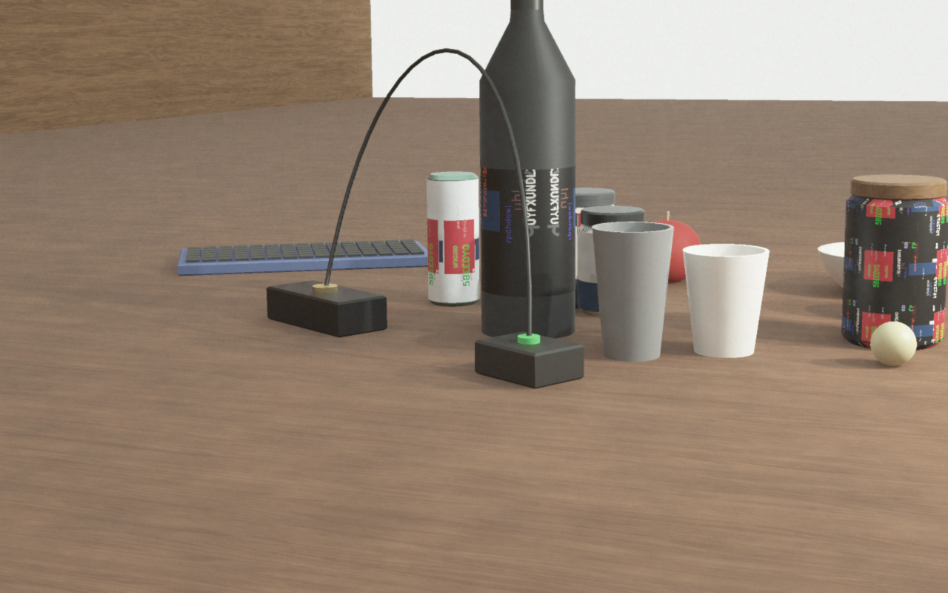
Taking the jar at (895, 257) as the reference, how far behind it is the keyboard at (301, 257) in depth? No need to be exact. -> Close to 0.5 m.
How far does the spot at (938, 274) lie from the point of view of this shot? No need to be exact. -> The camera is 1.3 m from the spot at (938, 274).
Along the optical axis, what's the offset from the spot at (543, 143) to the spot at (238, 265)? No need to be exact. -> Around 0.4 m deeper.
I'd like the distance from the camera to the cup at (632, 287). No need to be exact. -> I'd estimate 1.2 m.
